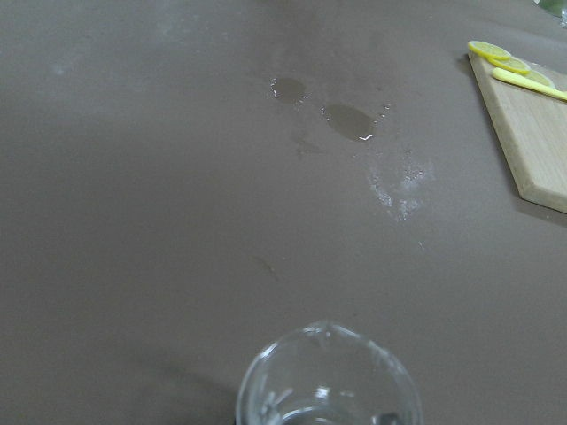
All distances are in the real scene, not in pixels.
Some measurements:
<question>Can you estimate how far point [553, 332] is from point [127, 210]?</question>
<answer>~27.3cm</answer>
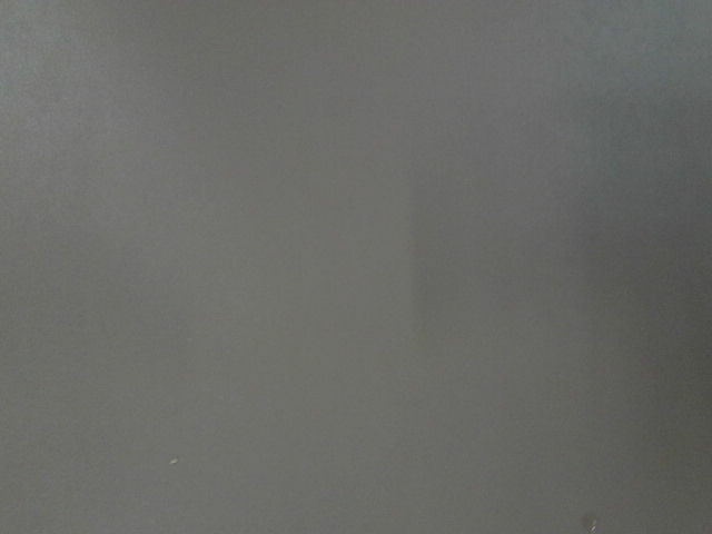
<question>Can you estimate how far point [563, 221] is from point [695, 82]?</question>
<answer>~14.0cm</answer>
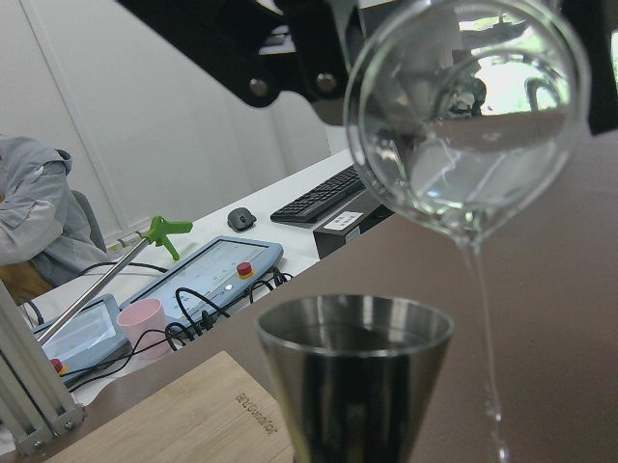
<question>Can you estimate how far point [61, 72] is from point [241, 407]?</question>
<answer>~218.6cm</answer>
